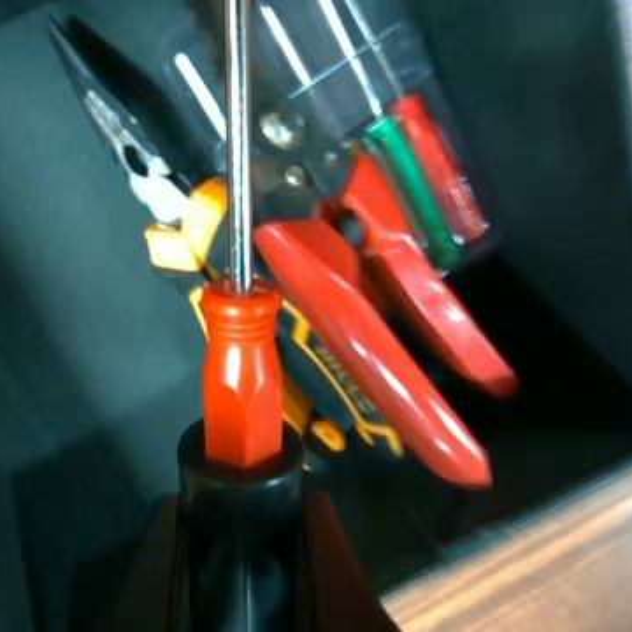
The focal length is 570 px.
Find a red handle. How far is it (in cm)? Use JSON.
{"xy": [309, 255], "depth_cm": 14.7}
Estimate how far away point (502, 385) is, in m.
0.179
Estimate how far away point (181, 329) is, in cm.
19.9
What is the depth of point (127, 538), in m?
0.218
